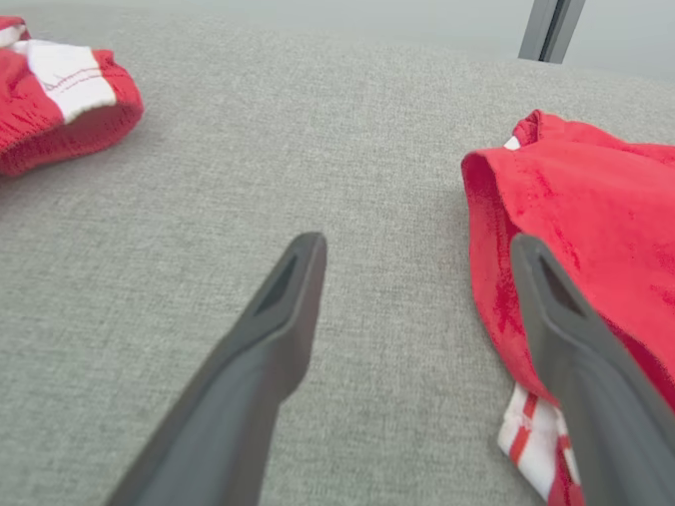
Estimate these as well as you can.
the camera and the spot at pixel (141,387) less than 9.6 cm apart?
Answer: No
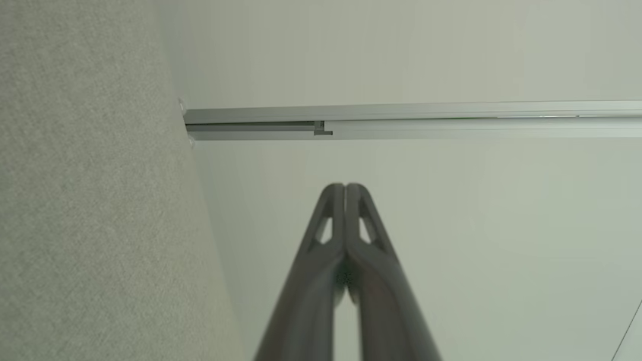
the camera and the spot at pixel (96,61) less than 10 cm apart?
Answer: No
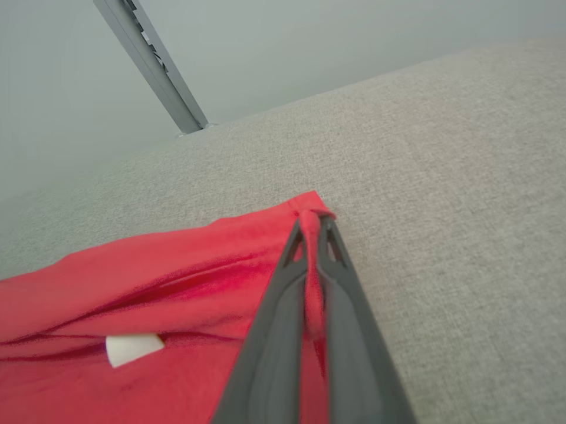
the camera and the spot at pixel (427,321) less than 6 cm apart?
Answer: No
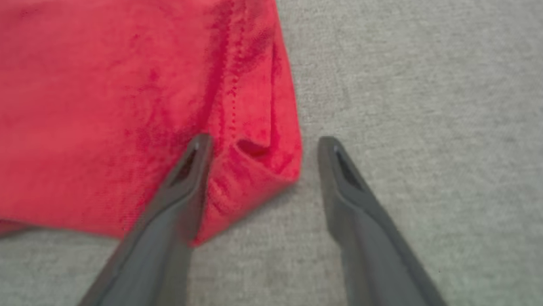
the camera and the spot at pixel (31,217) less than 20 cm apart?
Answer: Yes
